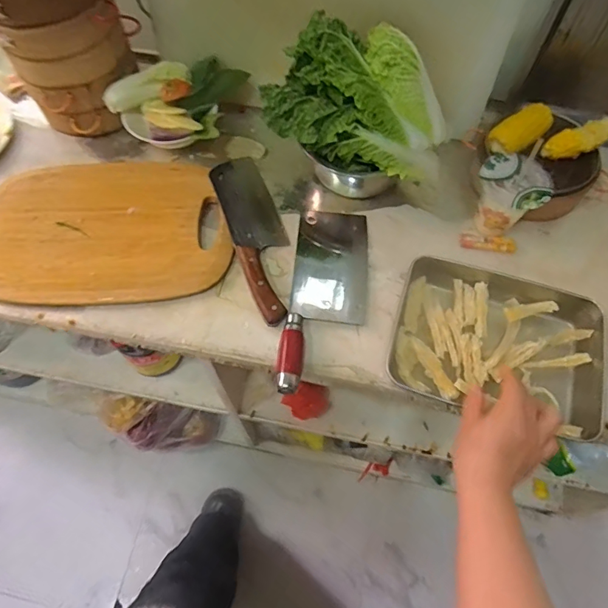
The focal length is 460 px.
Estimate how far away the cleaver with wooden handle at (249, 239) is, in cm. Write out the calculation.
Endpoints: (228, 161), (285, 316)
Physical size ≈ 23.6 cm
Size in pixels = sqrt((285 - 228)^2 + (316 - 161)^2) = 165 px
Depth = focal length * physical size / size in pixels = 460 * 23.6 / 165 = 65.8 cm
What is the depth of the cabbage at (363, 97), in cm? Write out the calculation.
Endpoints: (259, 88), (445, 125)
Physical size ≈ 25.1 cm
Size in pixels = sqrt((445 - 259)^2 + (125 - 88)^2) = 190 px
Depth = focal length * physical size / size in pixels = 460 * 25.1 / 190 = 60.8 cm
